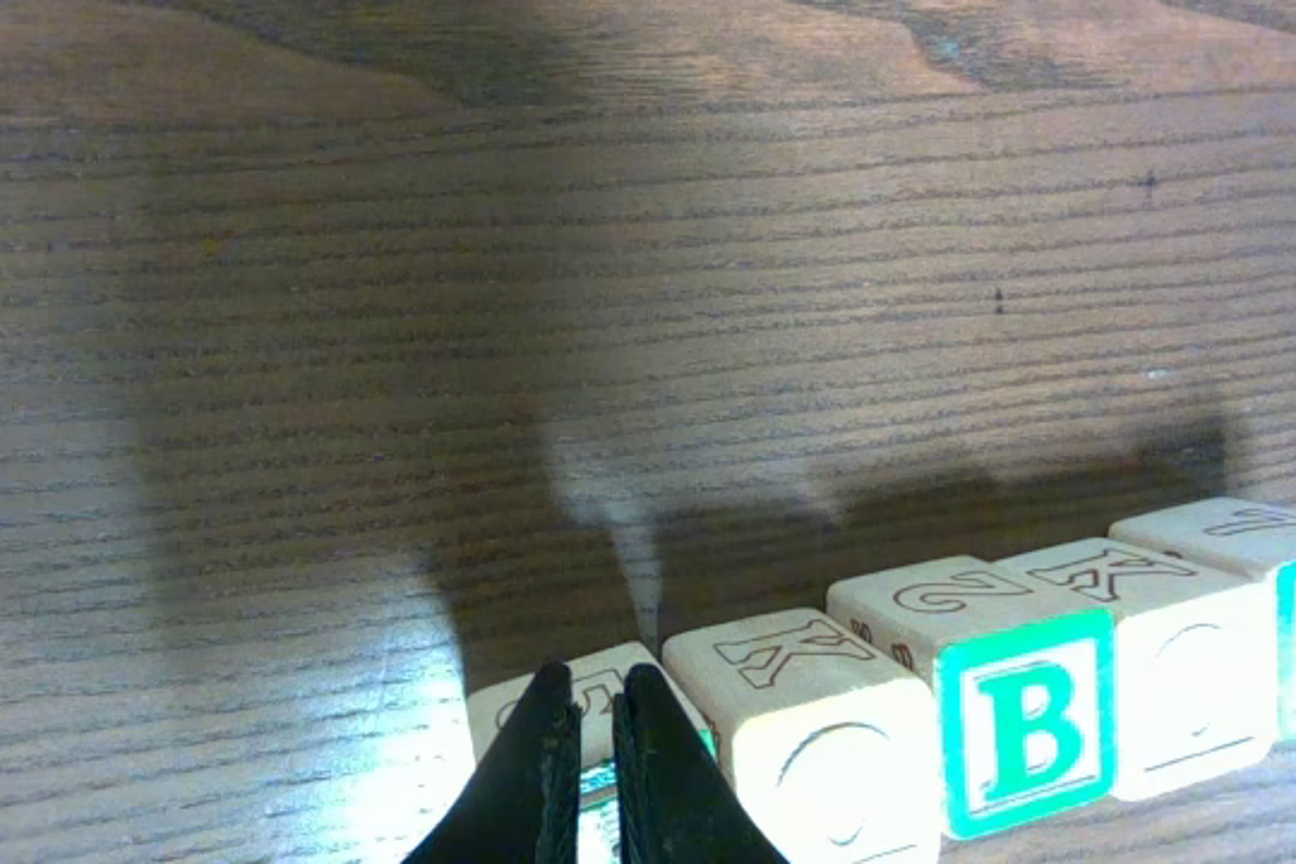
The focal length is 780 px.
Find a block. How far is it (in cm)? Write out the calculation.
Position in the image: (1004, 644)
Opposite edges: (953, 557), (1032, 819)
Size in the image = √((1032 - 953)² + (819 - 557)²) = 274 px
True size ≈ 4.2 cm
Distance = focal length × true size / size in the image = 780 × 4.2 / 274 = 12.0 cm
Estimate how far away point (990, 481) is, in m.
0.142
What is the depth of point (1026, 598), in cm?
11.9
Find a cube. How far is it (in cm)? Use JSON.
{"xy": [1196, 730], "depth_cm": 12.0}
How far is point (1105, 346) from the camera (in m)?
0.145
